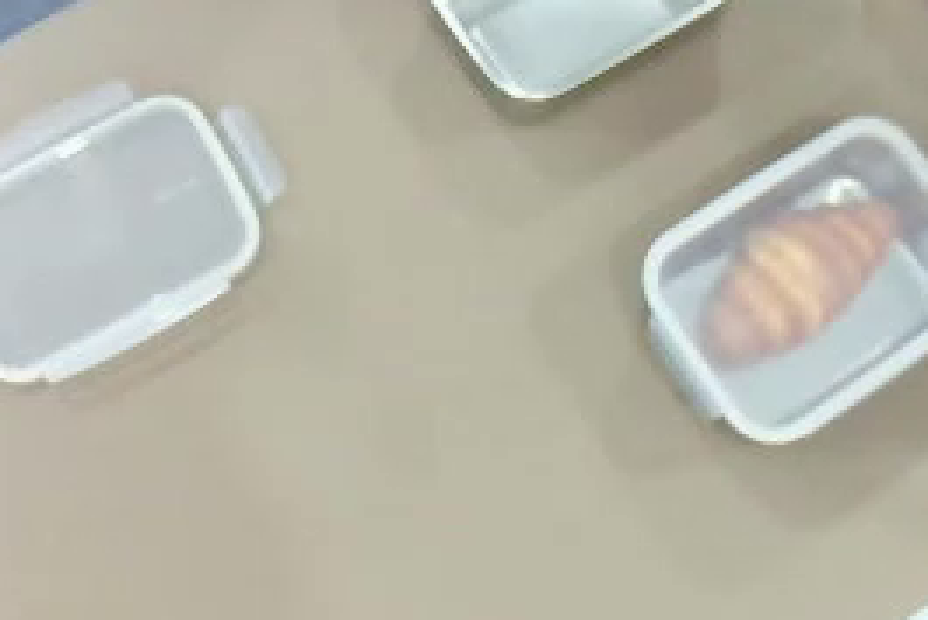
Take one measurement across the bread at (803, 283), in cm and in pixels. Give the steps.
Real size ≈ 6.9 cm
Opposite edges: (752, 232), (836, 316)
Apparent size = √((836 - 752)² + (316 - 232)²) = 119 px
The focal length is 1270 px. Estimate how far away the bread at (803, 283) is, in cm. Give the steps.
Depth = focal length · real size / apparent size = 1270 · 6.9 / 119 = 73.6 cm
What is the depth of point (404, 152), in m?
0.763
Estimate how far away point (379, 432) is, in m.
0.721
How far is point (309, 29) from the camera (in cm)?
78.4
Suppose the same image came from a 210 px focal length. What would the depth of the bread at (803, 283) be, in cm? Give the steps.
Depth = focal length · real size / apparent size = 210 · 6.9 / 119 = 12.2 cm
